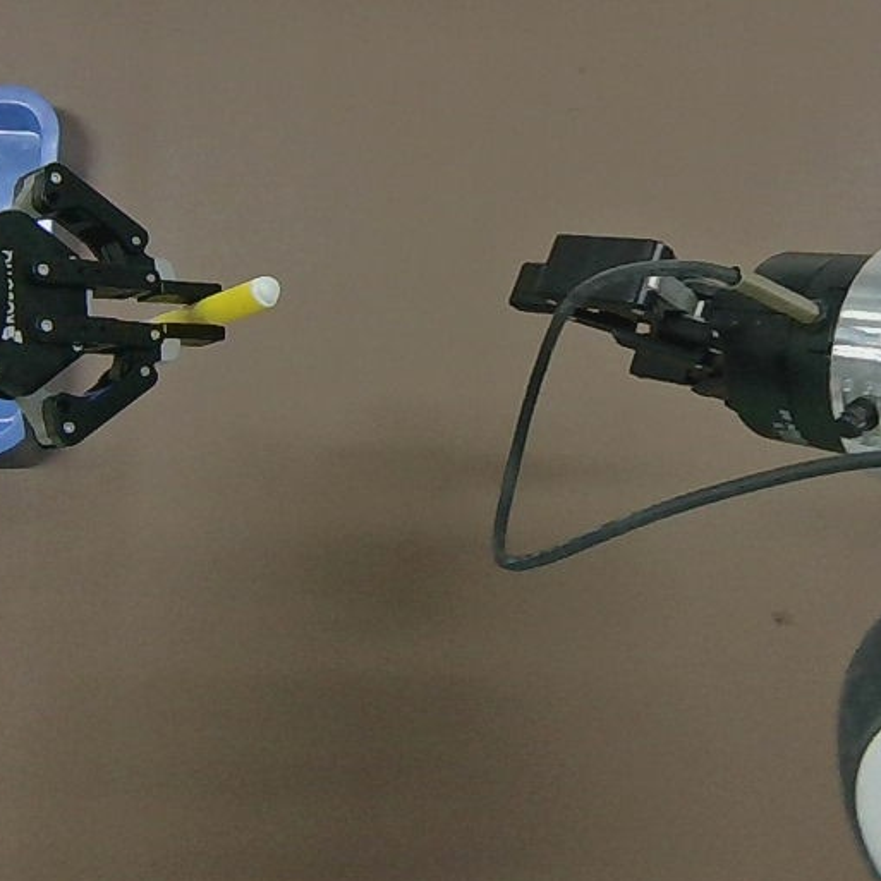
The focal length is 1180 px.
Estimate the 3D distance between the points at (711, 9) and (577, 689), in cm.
52.2
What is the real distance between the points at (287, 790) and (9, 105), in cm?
53.3
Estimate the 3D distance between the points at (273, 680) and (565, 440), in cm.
26.8
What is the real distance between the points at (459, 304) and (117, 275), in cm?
34.9
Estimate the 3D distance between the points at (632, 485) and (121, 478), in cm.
37.3
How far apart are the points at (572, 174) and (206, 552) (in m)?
0.386
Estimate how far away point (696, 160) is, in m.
0.901
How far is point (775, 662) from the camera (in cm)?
84.9
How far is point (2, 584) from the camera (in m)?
0.841
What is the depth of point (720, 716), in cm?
84.1
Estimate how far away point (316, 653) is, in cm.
84.4
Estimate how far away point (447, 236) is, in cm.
88.8
